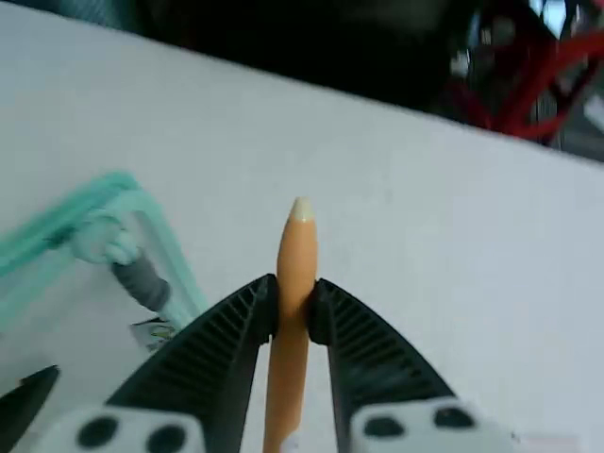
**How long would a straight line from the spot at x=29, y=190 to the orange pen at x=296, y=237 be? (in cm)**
41.0

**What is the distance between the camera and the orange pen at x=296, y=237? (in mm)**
133

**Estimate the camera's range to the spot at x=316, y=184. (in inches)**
18.5

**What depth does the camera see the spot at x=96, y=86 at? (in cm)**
51.4

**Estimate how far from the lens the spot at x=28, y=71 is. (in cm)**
51.9

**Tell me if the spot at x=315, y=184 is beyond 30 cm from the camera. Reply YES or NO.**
YES

